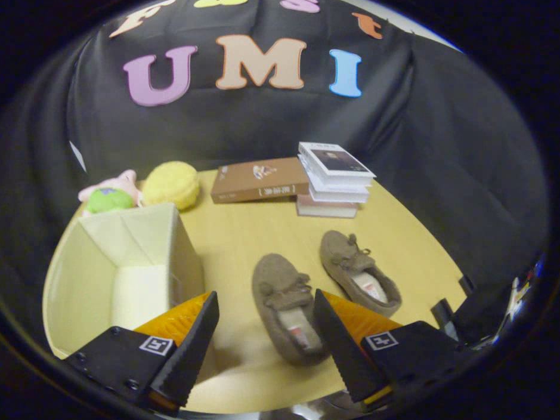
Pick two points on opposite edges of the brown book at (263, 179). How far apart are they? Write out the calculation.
Actual size ≈ 26.7 cm
Edges: (213, 185), (306, 174)
Size in the image = √((306 - 213)² + (185 - 174)²) = 94 px
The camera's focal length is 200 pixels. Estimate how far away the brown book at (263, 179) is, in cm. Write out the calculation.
Distance = focal length × actual size / size in the image = 200 × 26.7 / 94 = 56.8 cm
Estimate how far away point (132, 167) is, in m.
0.74
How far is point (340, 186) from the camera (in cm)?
50.7
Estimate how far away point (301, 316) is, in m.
0.24
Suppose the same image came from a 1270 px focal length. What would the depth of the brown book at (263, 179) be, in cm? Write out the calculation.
Distance = focal length × actual size / size in the image = 1270 × 26.7 / 94 = 360.7 cm
